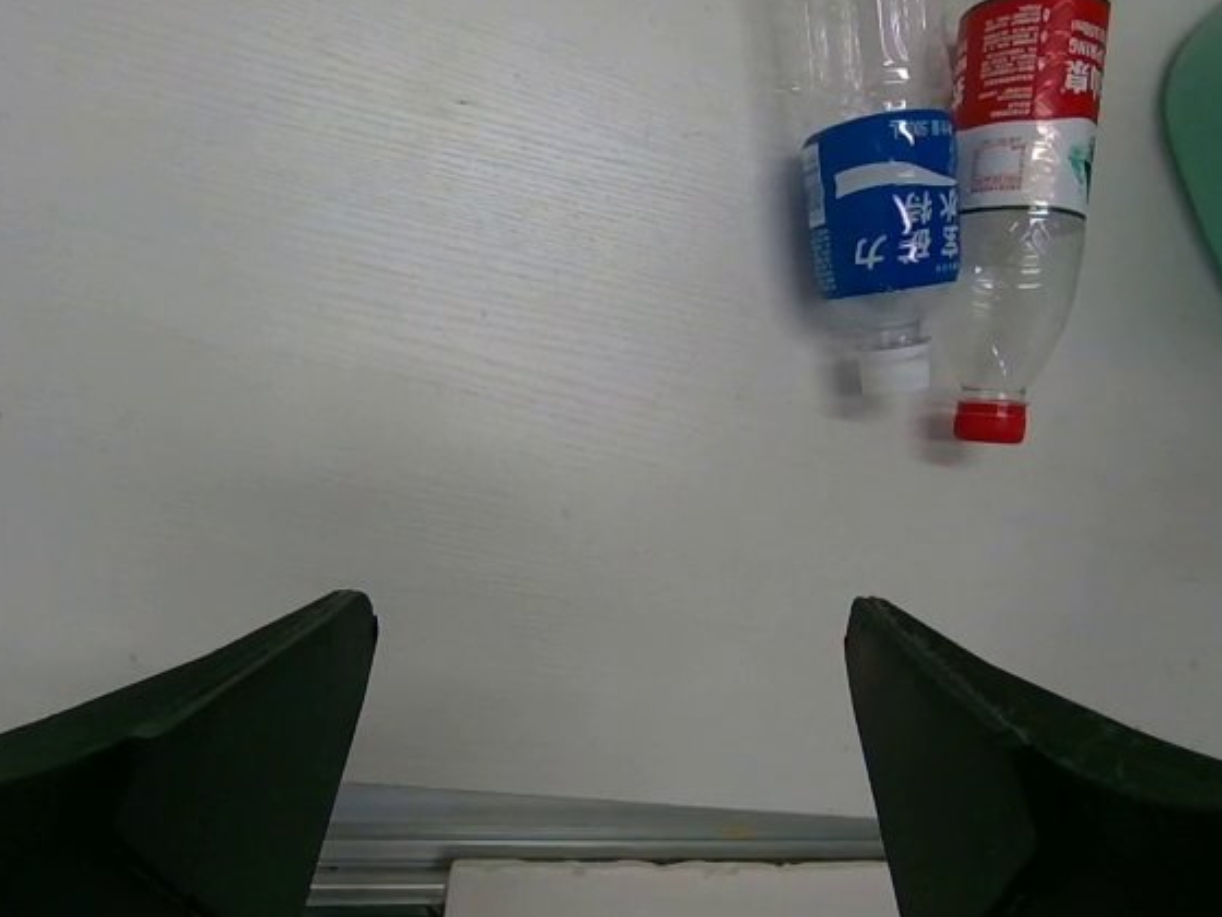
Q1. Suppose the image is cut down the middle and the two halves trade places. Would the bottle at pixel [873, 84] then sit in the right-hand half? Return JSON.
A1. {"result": "no"}

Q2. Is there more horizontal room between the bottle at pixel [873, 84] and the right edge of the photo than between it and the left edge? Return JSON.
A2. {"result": "no"}

